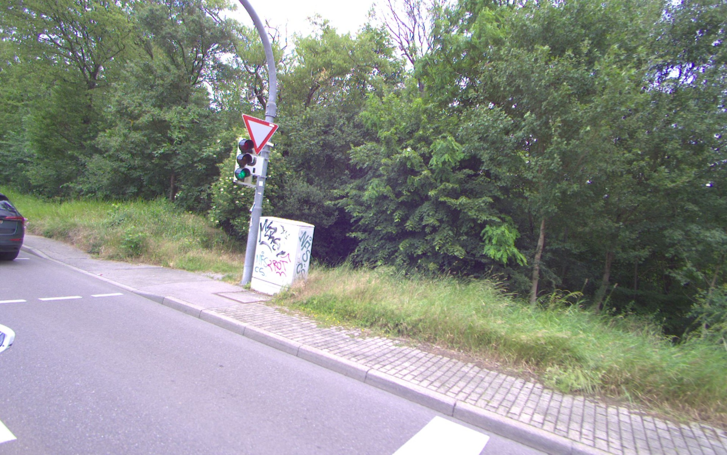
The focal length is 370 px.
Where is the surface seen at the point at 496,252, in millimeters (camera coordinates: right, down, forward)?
(2984, 327, 8447)

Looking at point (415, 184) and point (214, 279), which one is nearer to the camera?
point (214, 279)

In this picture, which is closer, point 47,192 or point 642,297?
point 642,297

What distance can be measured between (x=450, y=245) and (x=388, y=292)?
3070mm

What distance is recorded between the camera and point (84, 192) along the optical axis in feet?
60.0

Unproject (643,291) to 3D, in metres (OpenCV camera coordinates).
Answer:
(9.71, 1.79, 13.03)

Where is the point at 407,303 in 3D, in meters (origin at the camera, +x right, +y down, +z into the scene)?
(0.71, 1.06, 6.22)

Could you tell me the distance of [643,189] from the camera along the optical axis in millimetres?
9861

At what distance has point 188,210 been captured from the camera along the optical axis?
15030 mm

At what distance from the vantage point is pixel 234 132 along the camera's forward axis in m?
12.3

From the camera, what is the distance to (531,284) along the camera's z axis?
8551 mm

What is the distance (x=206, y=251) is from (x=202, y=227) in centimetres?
154

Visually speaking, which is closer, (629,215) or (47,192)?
(629,215)

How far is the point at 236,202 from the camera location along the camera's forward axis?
39.4 feet

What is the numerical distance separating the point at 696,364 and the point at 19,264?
11.5 meters

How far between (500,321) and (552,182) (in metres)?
3.86

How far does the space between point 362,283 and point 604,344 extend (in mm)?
3869

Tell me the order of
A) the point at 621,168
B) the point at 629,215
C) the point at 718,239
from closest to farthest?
the point at 621,168 → the point at 718,239 → the point at 629,215

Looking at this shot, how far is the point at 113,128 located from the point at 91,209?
6.61 metres

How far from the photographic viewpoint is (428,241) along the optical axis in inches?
412

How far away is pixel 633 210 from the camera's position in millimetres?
9407

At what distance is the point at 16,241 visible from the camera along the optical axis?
24.0 ft

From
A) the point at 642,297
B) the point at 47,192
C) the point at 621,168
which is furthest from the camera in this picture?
the point at 47,192
